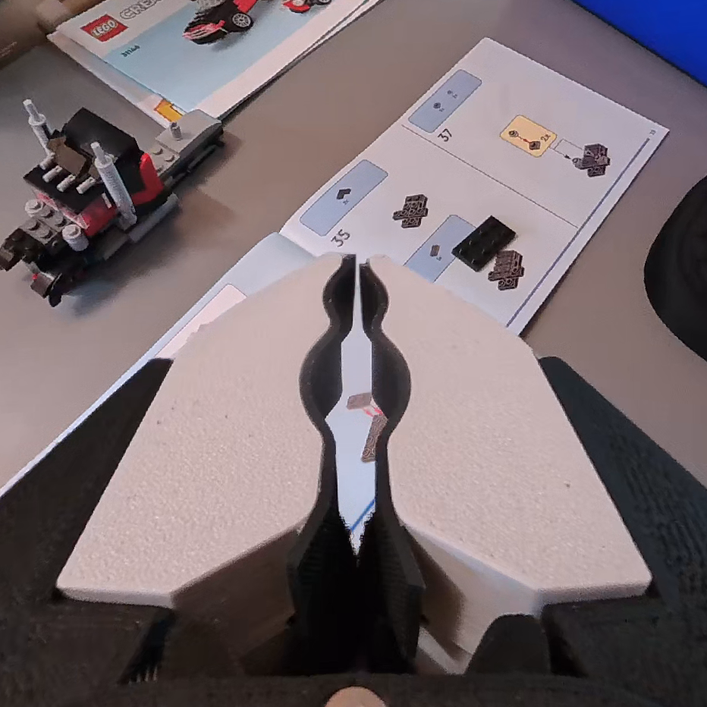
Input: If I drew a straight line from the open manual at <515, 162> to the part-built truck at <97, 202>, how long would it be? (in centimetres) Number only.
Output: 21.5
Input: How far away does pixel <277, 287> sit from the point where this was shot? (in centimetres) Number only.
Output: 11.2
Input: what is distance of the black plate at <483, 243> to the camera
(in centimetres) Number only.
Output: 30.2
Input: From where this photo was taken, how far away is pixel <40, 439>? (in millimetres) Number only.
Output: 261
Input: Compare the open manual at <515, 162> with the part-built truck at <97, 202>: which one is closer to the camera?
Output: part-built truck
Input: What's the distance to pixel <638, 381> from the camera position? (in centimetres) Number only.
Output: 27.7
